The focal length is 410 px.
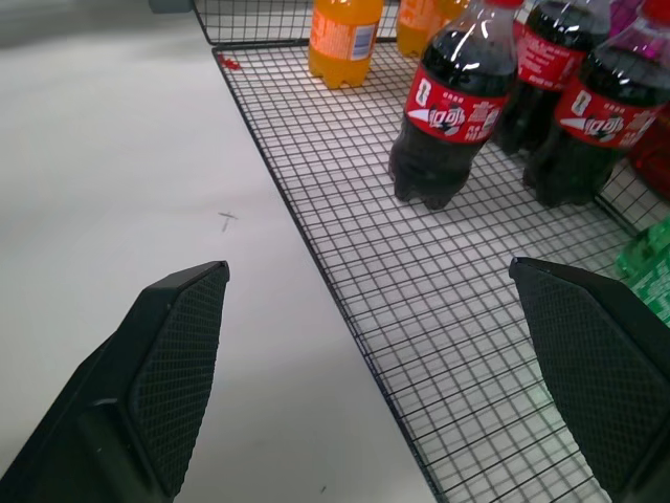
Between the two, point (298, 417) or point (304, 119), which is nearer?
point (298, 417)

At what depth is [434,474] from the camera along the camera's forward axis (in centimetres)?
19.7

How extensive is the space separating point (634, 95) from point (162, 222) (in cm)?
31.5

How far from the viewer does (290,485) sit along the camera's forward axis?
183 millimetres

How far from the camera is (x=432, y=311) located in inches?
10.19

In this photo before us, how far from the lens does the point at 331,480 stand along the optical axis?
0.615ft

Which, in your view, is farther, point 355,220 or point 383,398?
point 355,220

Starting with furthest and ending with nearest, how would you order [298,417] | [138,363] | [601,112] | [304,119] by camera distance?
[304,119], [601,112], [298,417], [138,363]

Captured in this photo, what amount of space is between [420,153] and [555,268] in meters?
0.213

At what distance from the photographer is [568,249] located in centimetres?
31.2

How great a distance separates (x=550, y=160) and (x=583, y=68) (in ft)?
0.220

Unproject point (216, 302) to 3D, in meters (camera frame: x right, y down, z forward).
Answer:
(-0.026, 0.012, 0.093)

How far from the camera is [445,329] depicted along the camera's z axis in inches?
9.90

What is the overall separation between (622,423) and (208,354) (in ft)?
0.249

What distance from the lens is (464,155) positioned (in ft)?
0.932

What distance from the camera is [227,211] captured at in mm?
284

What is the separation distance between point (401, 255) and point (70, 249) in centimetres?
20.9

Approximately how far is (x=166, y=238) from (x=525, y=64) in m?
0.297

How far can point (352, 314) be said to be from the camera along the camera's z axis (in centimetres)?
24.7

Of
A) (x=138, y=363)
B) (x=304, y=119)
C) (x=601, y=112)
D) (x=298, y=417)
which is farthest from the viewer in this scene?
(x=304, y=119)

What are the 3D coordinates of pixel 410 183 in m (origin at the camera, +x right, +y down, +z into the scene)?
(0.059, -0.049, 0.306)

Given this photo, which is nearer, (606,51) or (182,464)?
(182,464)

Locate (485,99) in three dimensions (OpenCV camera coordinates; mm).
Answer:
(94, -92, 250)
